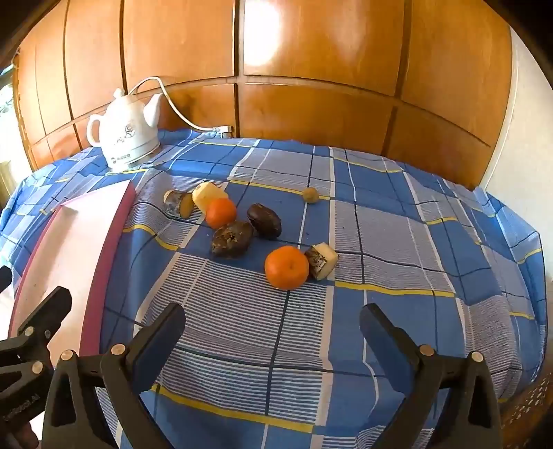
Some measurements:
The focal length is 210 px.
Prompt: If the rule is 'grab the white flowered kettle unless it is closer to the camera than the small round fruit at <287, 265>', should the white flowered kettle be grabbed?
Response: yes

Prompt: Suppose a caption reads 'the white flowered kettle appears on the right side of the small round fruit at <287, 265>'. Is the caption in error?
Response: yes

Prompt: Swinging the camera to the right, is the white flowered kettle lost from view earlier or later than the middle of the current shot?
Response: earlier

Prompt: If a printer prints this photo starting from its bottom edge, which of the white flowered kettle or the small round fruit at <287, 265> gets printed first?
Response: the small round fruit

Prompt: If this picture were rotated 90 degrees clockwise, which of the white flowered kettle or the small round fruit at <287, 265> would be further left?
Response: the small round fruit

